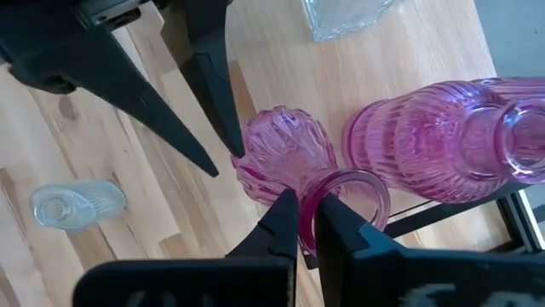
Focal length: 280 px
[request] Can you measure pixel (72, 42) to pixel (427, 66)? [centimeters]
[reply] 23.0 cm
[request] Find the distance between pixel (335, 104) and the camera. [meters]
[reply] 0.217 m
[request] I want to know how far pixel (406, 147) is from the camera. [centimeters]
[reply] 13.4 cm
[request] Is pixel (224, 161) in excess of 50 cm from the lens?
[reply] no
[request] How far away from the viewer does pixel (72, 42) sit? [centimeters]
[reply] 8.5 cm
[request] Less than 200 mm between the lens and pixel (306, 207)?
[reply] yes
